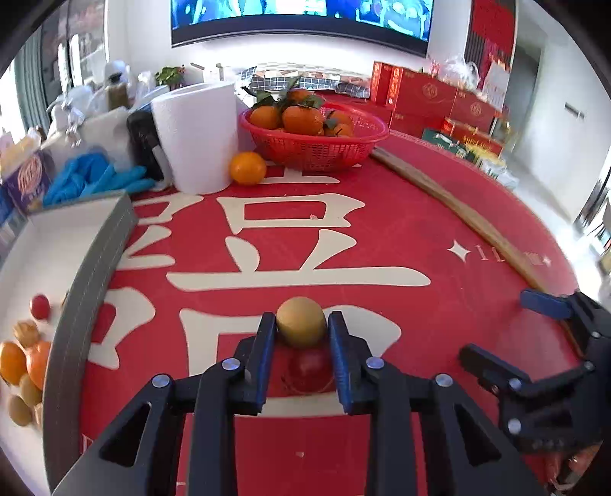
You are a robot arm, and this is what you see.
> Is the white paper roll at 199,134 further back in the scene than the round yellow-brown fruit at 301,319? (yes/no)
Yes.
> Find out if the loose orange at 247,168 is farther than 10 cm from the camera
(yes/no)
Yes.
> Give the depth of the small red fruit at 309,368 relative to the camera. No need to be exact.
11 cm.
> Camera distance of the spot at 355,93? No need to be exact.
120 cm.
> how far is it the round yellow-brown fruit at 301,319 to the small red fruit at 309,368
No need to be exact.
3 cm.
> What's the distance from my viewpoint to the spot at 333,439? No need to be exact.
9 cm.
